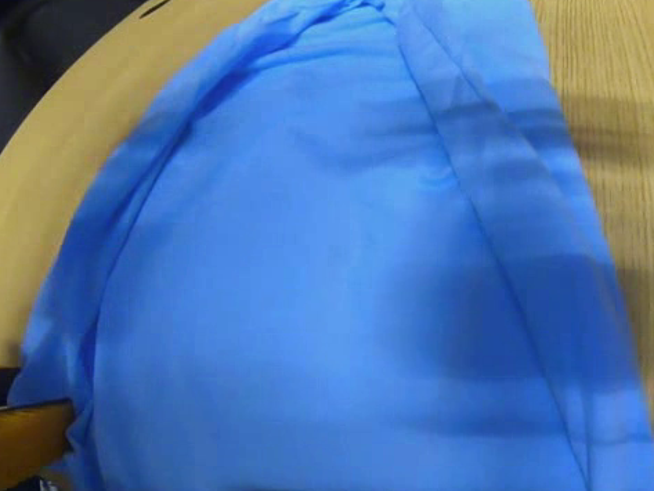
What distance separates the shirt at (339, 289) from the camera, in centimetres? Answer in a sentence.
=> The shirt at (339, 289) lies at roughly 15.7 cm from the camera.
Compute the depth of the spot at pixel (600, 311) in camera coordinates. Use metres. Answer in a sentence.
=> The spot at pixel (600, 311) is at a depth of 0.113 m.
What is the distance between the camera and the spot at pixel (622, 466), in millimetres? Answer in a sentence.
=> The estimated depth of the spot at pixel (622, 466) from the camera is 91 mm.
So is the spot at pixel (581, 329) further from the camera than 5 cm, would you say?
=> Yes
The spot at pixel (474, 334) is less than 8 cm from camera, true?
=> No
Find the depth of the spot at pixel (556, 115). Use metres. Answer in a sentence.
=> From the lens, the spot at pixel (556, 115) is about 0.152 m away.
